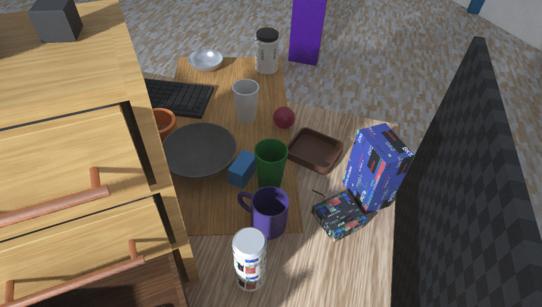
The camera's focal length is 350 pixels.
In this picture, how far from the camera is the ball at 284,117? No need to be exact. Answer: Roughly 84 centimetres.
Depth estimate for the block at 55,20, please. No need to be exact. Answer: 32 centimetres from the camera.
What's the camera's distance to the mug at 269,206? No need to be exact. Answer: Looks like 70 centimetres.
